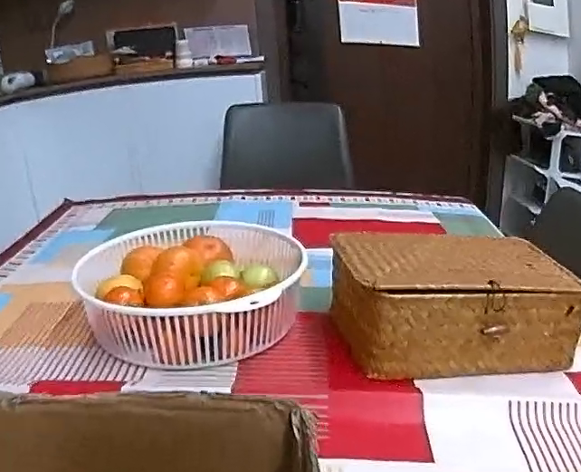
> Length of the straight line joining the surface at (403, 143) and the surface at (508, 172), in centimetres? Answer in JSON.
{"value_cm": 47.0}
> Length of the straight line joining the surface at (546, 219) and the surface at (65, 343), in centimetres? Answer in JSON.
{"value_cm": 78.3}
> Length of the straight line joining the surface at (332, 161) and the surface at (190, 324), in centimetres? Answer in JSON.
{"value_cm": 125.6}
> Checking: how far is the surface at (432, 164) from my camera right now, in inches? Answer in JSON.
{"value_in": 96.8}
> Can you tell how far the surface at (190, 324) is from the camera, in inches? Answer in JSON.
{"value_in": 19.6}
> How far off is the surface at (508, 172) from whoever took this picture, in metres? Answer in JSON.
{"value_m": 2.251}
